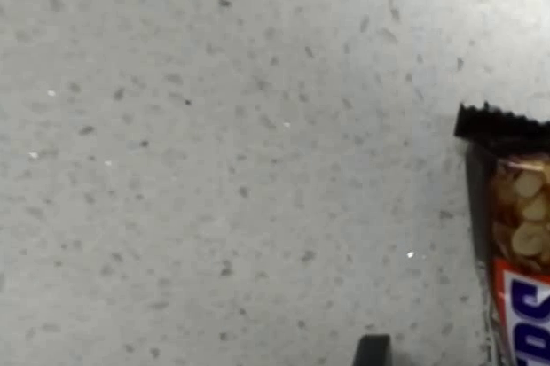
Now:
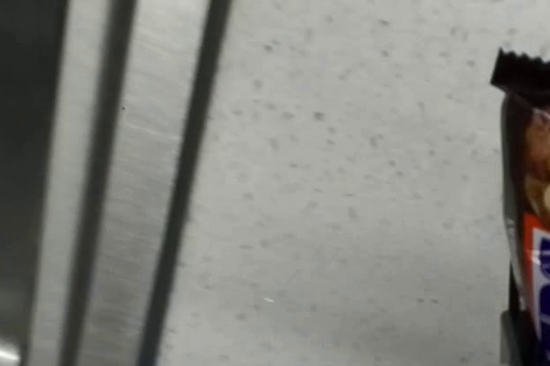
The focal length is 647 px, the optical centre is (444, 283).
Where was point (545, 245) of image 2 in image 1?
moved
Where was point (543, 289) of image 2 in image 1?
moved
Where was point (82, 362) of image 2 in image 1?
out of view
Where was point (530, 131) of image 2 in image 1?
moved
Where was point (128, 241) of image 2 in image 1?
out of view
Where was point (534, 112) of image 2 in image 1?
moved
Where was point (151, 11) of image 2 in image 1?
out of view
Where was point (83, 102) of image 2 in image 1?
out of view
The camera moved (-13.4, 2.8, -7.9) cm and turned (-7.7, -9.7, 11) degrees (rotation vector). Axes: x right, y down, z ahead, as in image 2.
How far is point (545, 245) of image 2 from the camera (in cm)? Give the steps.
Match in image 1: it moved, so can't triangulate
Estimated depth ≈ 14.4 cm
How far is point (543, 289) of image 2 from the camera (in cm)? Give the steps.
Match in image 1: it moved, so can't triangulate
Estimated depth ≈ 14.6 cm
